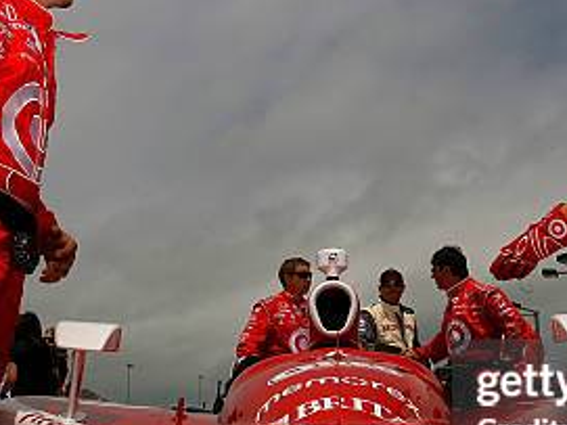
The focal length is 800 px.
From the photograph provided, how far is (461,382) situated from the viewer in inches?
184

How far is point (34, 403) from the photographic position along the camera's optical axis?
3.59 meters

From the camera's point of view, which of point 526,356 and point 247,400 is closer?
point 247,400

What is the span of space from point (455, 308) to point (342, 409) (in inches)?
189

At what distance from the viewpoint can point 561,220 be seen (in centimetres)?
302

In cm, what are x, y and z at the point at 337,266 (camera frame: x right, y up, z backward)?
(41, -41, -598)

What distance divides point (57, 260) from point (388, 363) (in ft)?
4.26

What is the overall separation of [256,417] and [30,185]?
1031 mm

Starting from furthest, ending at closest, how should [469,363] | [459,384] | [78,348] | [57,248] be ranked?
[469,363] → [459,384] → [57,248] → [78,348]

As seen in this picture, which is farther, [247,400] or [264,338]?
[264,338]

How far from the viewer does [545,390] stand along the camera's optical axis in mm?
3444

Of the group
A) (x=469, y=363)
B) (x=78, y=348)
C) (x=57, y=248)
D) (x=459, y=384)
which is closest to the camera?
(x=78, y=348)

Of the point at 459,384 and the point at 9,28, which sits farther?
the point at 459,384

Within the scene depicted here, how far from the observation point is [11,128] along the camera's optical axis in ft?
8.62

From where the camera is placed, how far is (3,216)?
2.45 metres

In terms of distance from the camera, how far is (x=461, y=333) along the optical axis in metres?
6.79

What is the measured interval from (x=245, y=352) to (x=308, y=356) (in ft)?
14.8

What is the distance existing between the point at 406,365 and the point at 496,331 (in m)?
4.18

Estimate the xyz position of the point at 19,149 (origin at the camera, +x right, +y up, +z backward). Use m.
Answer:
(-0.83, 0.19, -2.64)

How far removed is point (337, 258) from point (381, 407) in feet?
11.9

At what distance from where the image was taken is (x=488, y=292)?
680 cm

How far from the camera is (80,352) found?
2.50m

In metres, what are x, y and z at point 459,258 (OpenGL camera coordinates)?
(1.56, -0.41, -7.04)
